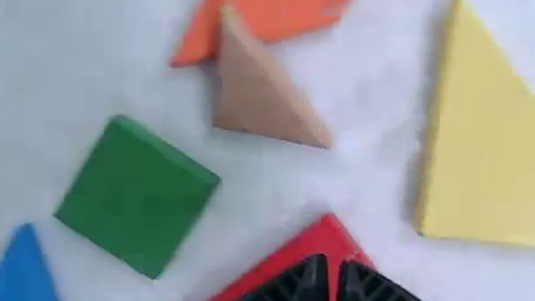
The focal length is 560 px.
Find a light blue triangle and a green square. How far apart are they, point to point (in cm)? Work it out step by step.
Light blue triangle: at (14, 299), depth ≈ 16.9 cm
Green square: at (137, 196), depth ≈ 15.8 cm
Offset in the image plane ≈ 5.1 cm
Depth offset = 16.9 − 15.8 = 1.1 cm
Distance = √(offset in the image plane² + depth offset²) = √(5.1² + 1.1²) = 5.2 cm
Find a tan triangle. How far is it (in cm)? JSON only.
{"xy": [261, 88], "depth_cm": 15.5}
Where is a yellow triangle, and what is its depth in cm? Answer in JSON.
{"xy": [502, 162], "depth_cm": 15.5}
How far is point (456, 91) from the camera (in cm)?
15.2
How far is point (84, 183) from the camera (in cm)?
15.7
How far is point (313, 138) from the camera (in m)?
0.159
